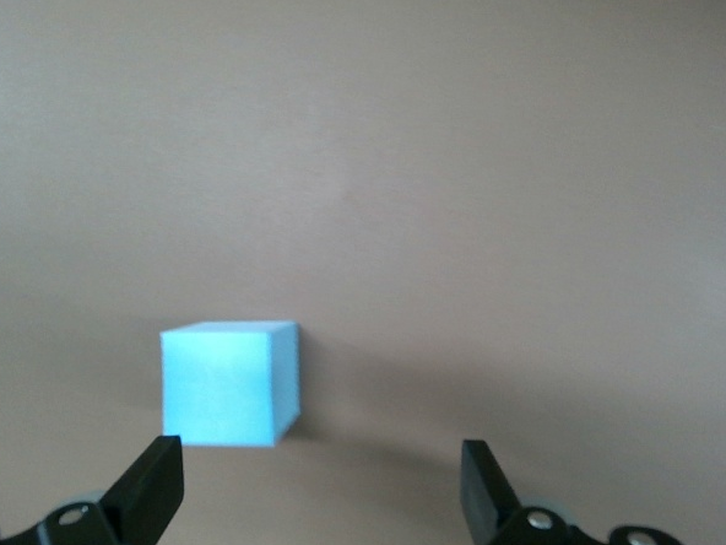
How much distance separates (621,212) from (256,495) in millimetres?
290

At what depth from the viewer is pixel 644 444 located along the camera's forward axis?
0.288 metres

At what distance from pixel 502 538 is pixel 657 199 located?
26.0cm

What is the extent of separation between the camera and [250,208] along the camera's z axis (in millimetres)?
304

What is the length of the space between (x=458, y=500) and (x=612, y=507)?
0.094 metres

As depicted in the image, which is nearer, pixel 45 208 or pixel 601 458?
pixel 601 458

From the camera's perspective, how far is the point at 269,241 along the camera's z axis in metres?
0.303

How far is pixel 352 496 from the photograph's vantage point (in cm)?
30.1

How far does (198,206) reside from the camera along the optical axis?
306 mm

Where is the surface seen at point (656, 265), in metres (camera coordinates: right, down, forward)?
(0.178, -0.004, 0.288)

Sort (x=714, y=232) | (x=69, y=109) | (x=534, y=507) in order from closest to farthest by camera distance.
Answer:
(x=534, y=507)
(x=714, y=232)
(x=69, y=109)

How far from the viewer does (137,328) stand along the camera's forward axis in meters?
0.309

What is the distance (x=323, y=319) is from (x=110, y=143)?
0.183 metres

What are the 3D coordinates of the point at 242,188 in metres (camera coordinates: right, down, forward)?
(-0.078, -0.054, 0.304)

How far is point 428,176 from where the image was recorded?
297 millimetres

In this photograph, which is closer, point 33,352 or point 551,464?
point 551,464

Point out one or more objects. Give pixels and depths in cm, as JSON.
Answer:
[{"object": "blue block", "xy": [231, 383], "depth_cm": 24.2}]

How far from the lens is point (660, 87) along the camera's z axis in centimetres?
28.7
